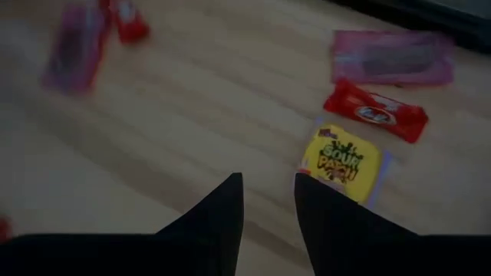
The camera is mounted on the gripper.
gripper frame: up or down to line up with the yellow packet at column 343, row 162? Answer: Go down.
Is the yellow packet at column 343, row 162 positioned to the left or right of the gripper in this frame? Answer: Hmm, right.
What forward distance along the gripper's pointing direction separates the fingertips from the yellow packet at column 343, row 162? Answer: Approximately 114mm.
